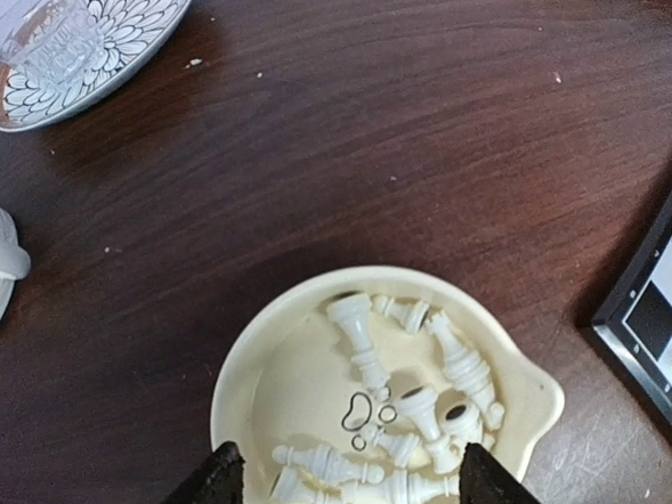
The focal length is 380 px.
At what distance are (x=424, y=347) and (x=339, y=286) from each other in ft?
0.153

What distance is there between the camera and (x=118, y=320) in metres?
0.189

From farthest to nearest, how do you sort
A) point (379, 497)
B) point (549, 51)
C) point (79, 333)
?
1. point (549, 51)
2. point (79, 333)
3. point (379, 497)

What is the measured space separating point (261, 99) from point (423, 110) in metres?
0.099

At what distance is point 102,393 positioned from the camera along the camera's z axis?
17.8 centimetres

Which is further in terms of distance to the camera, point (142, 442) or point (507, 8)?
point (507, 8)

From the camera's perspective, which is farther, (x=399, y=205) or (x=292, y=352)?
(x=399, y=205)

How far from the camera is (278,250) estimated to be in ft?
0.634

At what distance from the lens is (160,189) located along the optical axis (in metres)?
0.210

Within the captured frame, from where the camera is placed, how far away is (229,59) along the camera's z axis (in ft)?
0.776

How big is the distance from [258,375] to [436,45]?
0.229 m

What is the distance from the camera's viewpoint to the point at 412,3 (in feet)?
0.794

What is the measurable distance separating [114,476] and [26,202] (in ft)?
0.659

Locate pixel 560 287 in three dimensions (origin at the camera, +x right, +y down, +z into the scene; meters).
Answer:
(0.117, 0.018, 0.176)

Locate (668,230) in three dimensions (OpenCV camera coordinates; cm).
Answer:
(18.9, -1.4, 16.2)

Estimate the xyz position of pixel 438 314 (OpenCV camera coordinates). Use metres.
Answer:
(0.043, 0.026, 0.154)

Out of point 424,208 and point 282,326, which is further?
point 424,208

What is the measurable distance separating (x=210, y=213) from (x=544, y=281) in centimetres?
18.2

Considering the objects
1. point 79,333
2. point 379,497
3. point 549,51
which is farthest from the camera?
point 549,51

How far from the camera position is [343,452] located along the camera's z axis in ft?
0.493

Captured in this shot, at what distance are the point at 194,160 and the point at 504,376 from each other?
19.9 cm

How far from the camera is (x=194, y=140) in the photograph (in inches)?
8.58

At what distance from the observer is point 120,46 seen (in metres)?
0.243
